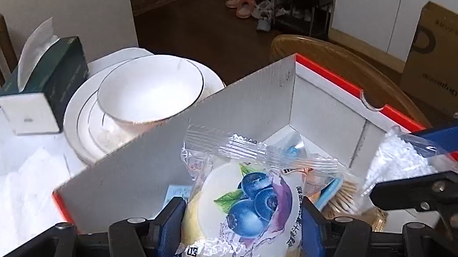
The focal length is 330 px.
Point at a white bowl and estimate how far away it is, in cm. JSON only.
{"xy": [149, 89], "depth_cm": 37.1}
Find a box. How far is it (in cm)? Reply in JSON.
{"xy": [453, 55], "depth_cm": 132.5}
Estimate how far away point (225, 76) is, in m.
1.774
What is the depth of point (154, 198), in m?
0.309
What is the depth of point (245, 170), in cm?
14.5
